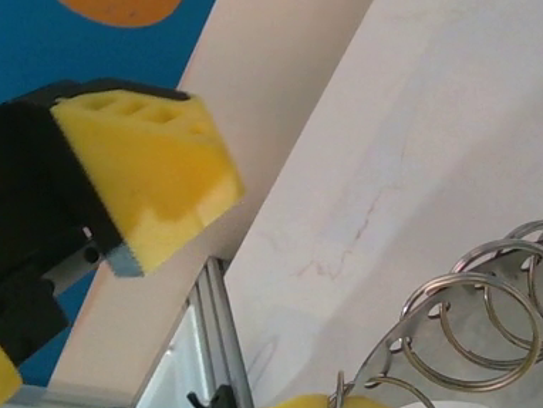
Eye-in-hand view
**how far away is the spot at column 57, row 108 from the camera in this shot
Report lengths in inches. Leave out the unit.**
6.6

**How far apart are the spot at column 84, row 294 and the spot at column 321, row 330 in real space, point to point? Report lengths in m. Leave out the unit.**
0.402

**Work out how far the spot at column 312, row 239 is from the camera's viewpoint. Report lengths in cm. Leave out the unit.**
51.5

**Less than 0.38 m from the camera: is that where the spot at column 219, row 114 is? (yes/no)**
No

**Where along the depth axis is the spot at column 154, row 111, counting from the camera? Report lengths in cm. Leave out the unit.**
16.1

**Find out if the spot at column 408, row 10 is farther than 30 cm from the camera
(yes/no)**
Yes

